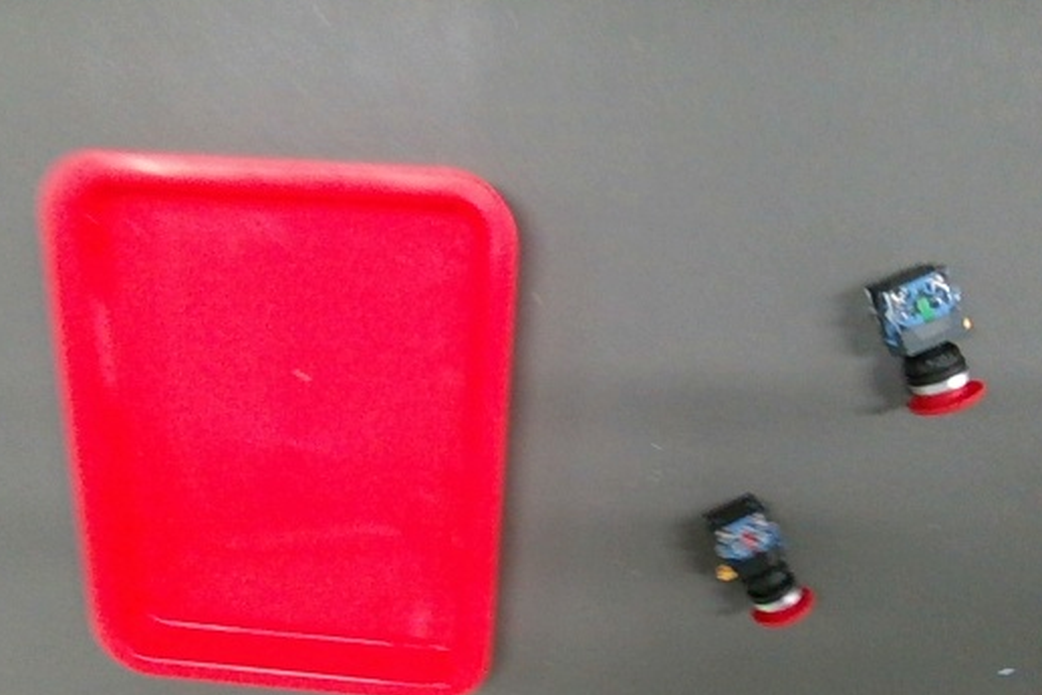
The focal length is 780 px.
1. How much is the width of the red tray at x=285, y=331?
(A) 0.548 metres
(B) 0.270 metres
(B) 0.270 metres
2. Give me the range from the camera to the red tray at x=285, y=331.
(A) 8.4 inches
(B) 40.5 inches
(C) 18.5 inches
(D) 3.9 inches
(C) 18.5 inches
